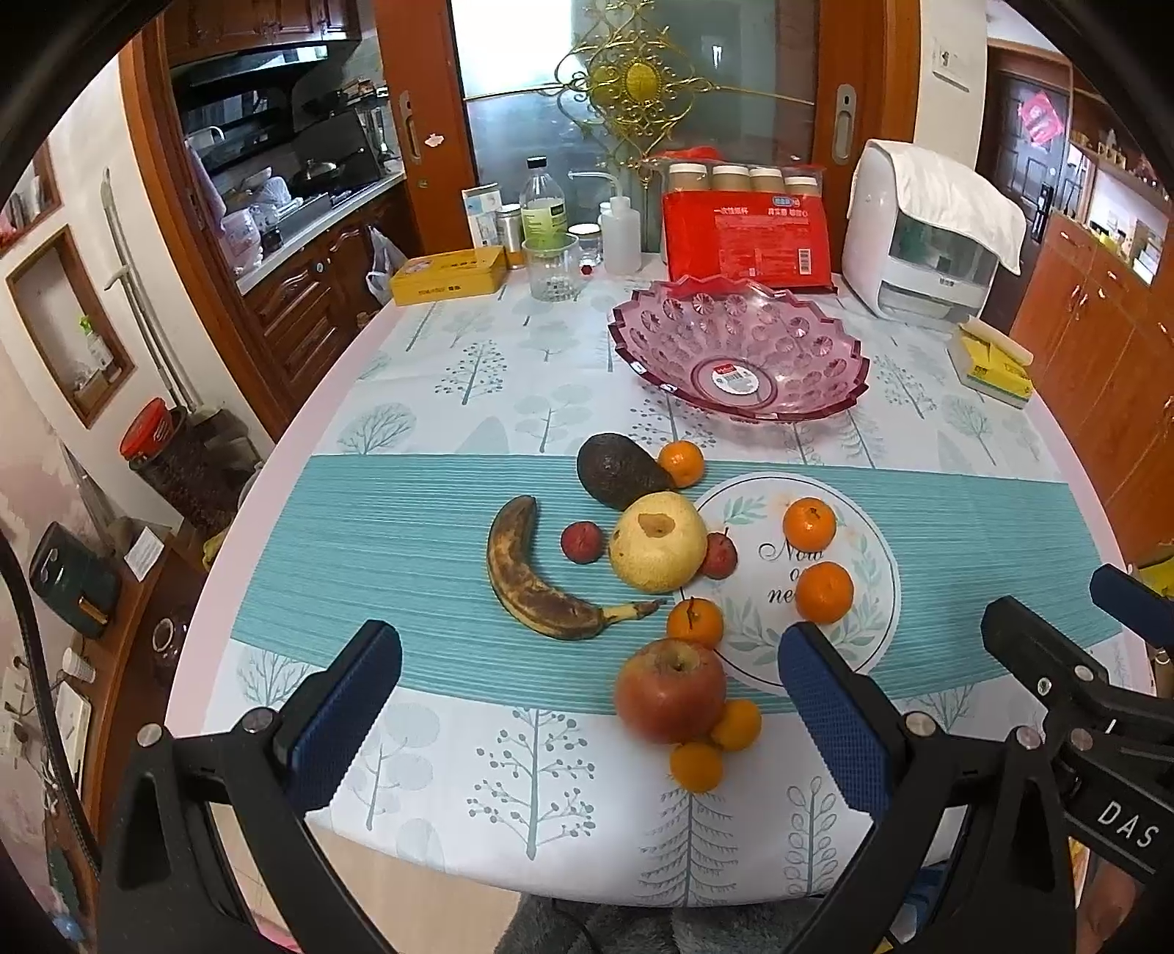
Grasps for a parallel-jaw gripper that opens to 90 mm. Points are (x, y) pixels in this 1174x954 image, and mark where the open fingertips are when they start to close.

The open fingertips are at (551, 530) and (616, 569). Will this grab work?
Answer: No

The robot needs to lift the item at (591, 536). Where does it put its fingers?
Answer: [[580, 585], [585, 515]]

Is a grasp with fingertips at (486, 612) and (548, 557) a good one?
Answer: Yes

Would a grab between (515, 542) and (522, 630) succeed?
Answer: No

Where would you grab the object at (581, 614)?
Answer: [[503, 629], [555, 580]]

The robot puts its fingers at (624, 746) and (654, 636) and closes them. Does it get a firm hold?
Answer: Yes

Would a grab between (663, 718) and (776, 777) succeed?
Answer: No

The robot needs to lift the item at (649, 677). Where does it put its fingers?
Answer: [[613, 730], [729, 674]]

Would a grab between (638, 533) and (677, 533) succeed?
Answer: No

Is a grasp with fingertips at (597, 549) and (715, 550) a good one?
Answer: Yes

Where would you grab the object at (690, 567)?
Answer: [[597, 542], [718, 558]]

